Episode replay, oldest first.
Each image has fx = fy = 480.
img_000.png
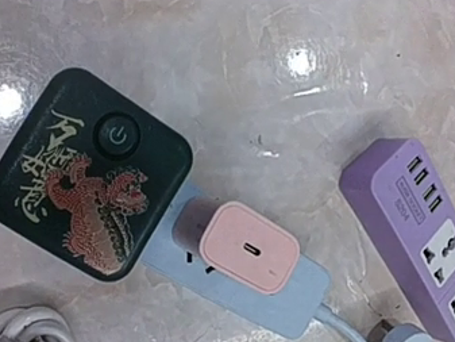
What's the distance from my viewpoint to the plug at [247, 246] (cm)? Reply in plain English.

18.9 centimeters or so.

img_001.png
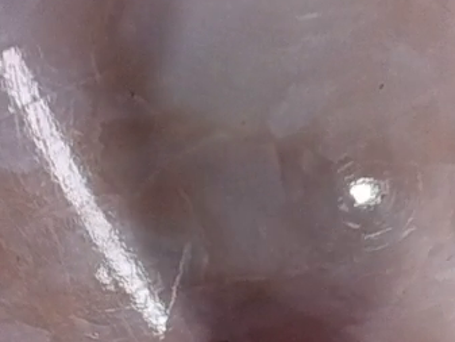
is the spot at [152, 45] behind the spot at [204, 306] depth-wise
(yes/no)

No.

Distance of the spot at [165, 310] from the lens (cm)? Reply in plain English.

Depth: 11.5 centimeters.

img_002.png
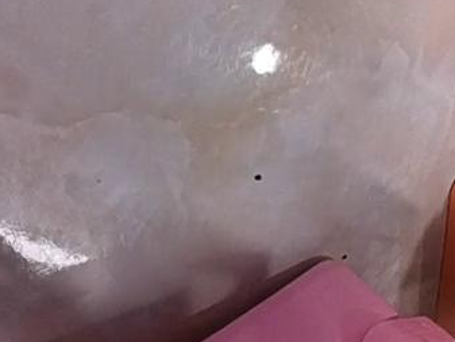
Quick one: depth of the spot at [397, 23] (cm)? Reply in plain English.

12.7 centimeters from the camera.

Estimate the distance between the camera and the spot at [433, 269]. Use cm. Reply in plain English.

About 21.4 centimeters.

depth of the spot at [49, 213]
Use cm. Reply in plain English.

Roughly 10.0 centimeters.

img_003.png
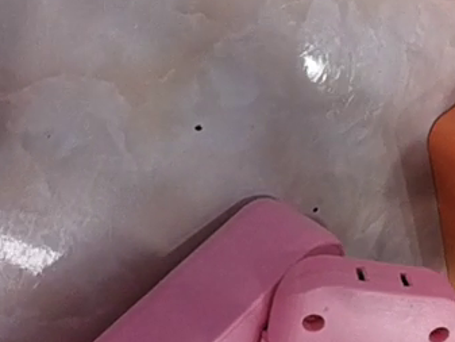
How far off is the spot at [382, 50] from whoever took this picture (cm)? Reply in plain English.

Depth: 16.0 centimeters.

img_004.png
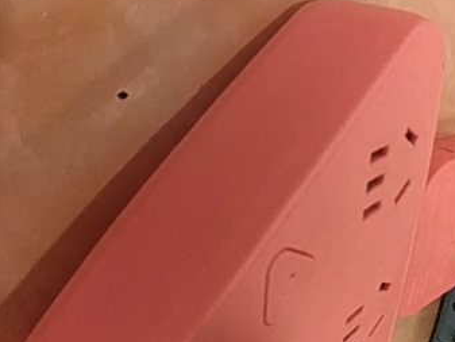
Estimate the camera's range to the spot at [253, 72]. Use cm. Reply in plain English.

Estimated at 9.3 centimeters.

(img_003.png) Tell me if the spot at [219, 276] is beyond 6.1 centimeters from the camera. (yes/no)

Yes.

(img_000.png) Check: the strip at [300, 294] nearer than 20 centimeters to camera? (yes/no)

No.

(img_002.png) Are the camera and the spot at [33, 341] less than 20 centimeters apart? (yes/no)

Yes.

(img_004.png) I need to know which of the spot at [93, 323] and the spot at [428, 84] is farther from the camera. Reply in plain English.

the spot at [428, 84]

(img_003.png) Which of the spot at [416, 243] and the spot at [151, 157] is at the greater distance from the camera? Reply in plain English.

Probably the spot at [416, 243].

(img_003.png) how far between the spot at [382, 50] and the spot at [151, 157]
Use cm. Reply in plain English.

Best guess: 8.9 centimeters.

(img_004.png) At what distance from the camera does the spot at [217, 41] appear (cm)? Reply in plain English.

It's roughly 10.2 centimeters from the lens.

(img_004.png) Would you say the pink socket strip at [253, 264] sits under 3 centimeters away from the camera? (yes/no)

No.

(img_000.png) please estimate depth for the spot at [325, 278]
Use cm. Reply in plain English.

Around 25.2 centimeters.

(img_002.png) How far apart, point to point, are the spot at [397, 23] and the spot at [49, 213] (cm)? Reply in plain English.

Around 10.5 centimeters.

